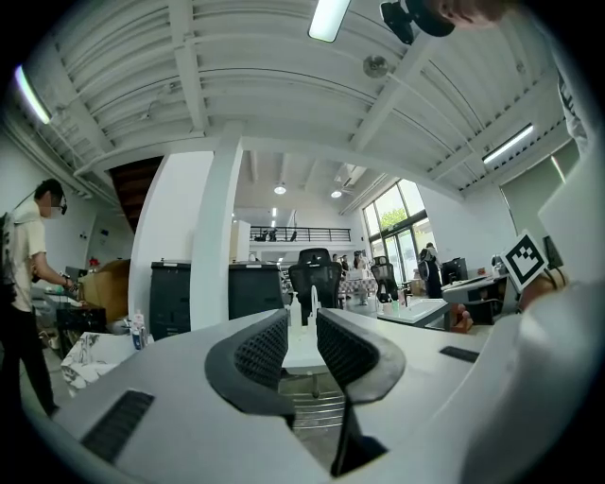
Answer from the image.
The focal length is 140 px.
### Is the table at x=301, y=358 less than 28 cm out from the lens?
No.

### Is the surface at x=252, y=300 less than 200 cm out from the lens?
Yes.

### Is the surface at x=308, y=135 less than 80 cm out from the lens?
No.

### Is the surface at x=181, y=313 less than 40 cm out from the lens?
No.

